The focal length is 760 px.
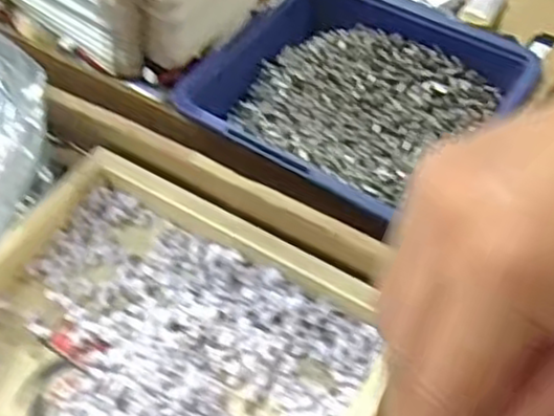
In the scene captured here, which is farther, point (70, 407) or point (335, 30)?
point (335, 30)

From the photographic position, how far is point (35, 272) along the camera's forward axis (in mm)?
376

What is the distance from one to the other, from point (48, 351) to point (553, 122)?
0.243 metres

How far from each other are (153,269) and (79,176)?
68mm

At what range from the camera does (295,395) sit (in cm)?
32.2

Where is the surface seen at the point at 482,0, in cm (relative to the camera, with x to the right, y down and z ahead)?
(12.7, -12.8, 46.2)

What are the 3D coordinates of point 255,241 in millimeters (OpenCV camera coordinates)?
(-10, 15, 354)

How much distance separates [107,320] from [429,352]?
0.631 feet

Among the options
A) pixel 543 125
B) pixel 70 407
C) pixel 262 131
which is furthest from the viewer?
pixel 262 131

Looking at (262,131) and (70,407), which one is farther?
(262,131)

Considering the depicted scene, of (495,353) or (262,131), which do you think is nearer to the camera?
(495,353)

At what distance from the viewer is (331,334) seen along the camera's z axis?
13.22 inches

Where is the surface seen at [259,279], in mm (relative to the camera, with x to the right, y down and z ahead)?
(-8, 32, 357)

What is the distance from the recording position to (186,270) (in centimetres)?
36.8

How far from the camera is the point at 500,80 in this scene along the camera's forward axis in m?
0.371

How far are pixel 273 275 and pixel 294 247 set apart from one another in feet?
0.057

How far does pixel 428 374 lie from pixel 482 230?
0.133ft

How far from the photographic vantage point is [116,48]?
393 mm

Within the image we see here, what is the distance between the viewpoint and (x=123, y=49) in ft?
1.292

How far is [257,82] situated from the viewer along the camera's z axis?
389 mm

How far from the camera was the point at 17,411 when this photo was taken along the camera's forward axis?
0.338m

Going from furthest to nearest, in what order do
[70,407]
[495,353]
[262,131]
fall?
1. [262,131]
2. [70,407]
3. [495,353]

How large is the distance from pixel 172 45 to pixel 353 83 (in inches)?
3.78
